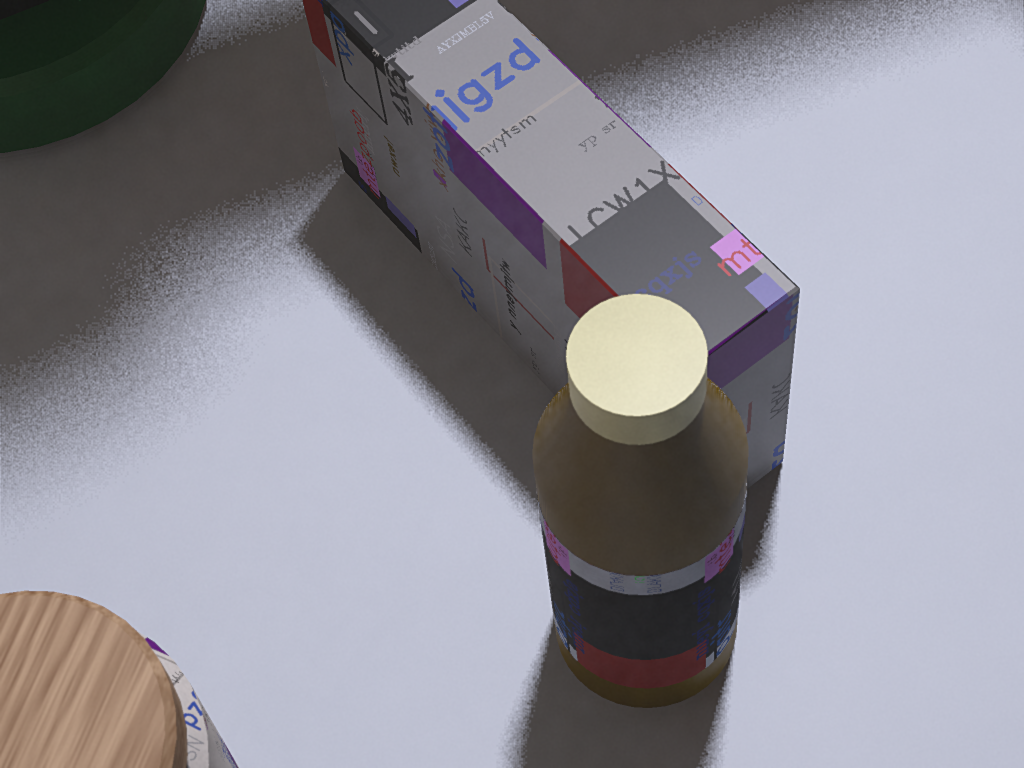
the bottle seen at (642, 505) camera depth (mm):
448
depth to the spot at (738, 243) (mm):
503
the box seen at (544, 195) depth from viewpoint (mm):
515
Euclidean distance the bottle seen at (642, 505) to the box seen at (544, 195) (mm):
102
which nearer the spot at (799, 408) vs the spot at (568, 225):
spot at (568, 225)
